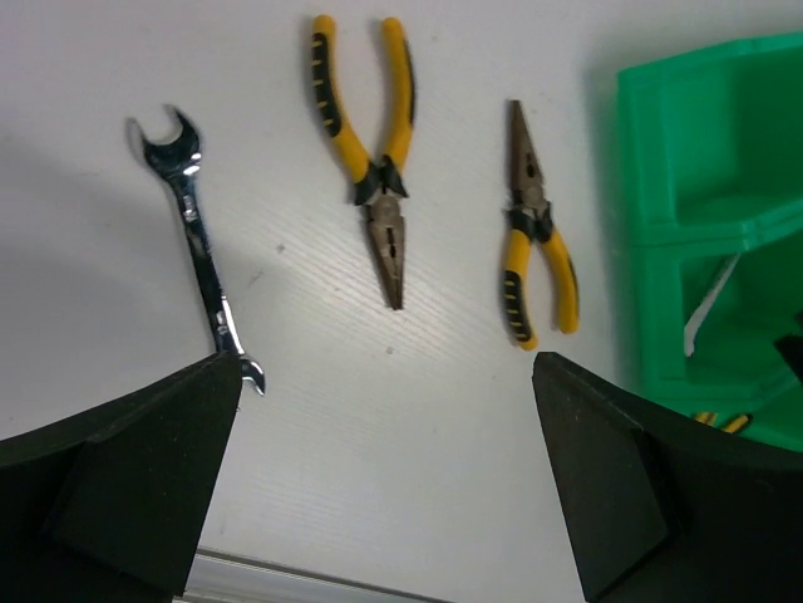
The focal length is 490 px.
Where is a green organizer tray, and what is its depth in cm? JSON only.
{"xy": [709, 116], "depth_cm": 39.8}
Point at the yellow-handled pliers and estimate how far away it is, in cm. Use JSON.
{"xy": [531, 214], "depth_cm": 32.3}
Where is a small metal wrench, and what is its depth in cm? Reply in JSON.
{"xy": [173, 162], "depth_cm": 23.7}
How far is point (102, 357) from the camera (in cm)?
23.8
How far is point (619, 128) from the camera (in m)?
0.34
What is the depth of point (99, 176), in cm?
22.6
